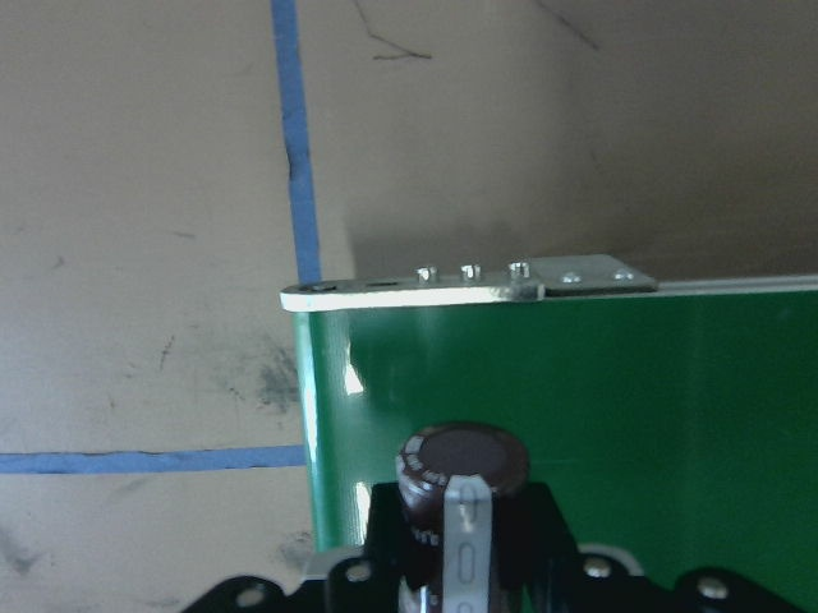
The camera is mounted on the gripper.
Camera-to-capacitor seen at 460,475 range in inches? Reply in plain English.
The capacitor seen at 460,475 sits 5.5 inches from the camera.
